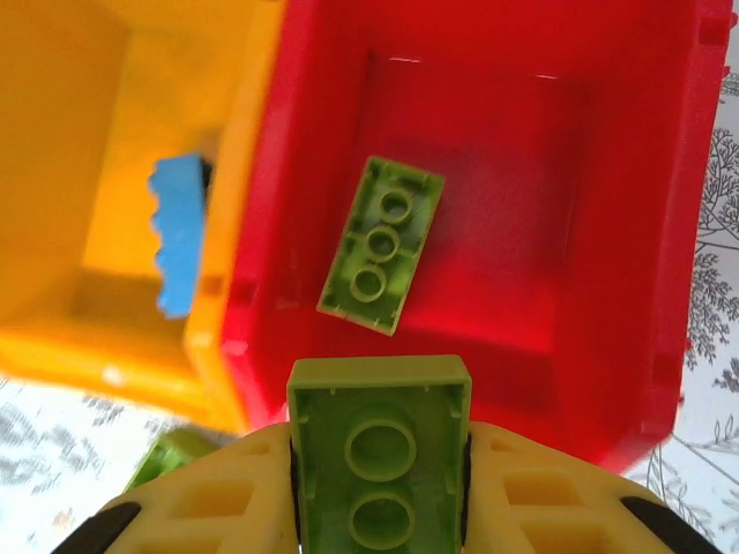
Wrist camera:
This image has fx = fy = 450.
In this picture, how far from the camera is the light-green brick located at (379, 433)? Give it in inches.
Around 3.2 in.

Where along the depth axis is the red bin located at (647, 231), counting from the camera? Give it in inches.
Around 4.8 in.

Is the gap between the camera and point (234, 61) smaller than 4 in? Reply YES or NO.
NO.

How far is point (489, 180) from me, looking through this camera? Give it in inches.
Around 7.7 in.

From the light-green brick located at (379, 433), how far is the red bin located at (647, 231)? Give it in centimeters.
Around 9.4 cm.

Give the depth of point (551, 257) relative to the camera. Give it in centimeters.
Around 19.1 cm.

